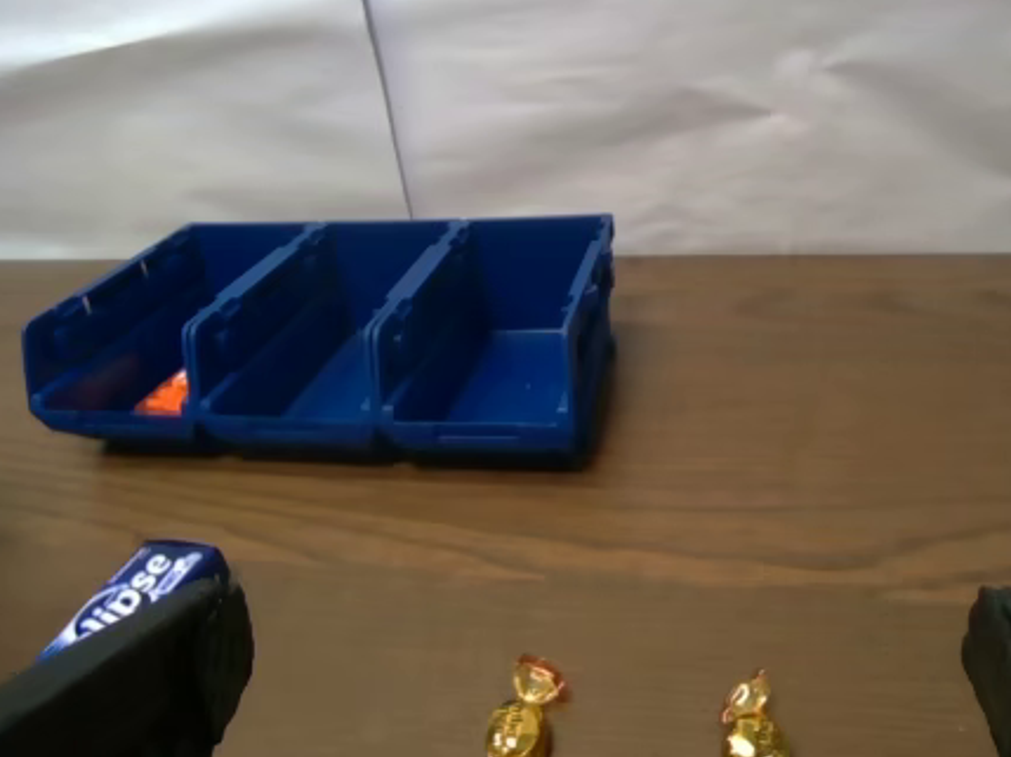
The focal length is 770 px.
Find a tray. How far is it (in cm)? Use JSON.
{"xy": [503, 357], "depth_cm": 49.1}
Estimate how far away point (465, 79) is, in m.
0.55
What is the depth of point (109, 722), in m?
0.07
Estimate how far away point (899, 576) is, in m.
0.32
